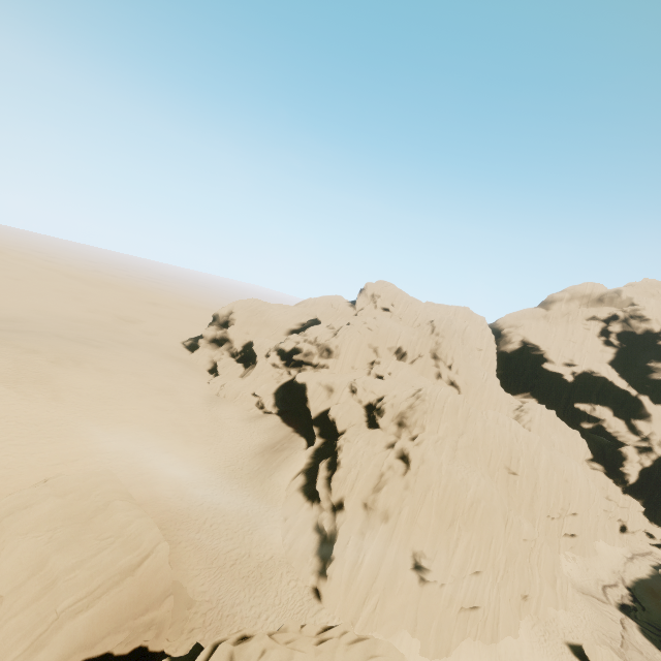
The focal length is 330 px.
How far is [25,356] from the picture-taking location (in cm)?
3506

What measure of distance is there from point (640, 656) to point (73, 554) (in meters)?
45.5

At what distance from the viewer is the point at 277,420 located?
4712 centimetres

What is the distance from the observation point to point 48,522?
16.4 m

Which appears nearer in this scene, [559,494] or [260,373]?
[559,494]

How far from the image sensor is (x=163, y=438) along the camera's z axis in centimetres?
3322

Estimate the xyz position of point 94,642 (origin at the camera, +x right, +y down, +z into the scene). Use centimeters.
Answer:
(-1037, 1373, 1452)

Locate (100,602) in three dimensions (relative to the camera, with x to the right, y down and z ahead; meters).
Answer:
(-10.61, 12.57, 15.27)

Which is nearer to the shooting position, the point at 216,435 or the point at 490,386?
the point at 216,435

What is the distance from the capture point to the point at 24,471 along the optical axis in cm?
2216

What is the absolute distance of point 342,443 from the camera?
112 ft

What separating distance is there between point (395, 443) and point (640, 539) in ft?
156

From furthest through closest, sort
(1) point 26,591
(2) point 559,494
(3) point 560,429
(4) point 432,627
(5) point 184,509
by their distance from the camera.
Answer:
(3) point 560,429 → (2) point 559,494 → (5) point 184,509 → (4) point 432,627 → (1) point 26,591

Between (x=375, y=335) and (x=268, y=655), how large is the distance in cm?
4640

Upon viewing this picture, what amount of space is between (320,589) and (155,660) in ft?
32.8

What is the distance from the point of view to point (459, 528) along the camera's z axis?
25250 mm

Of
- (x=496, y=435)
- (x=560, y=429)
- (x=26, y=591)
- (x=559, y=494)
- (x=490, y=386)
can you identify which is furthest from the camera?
(x=560, y=429)

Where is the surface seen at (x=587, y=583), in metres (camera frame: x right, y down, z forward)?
(28.76, 28.29, 37.03)

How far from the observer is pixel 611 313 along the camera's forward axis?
6444 cm

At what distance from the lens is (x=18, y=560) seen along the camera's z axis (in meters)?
14.7

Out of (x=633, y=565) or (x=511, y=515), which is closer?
(x=511, y=515)

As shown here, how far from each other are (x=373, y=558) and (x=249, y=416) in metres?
28.7

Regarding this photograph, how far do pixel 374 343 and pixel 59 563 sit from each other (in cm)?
4360
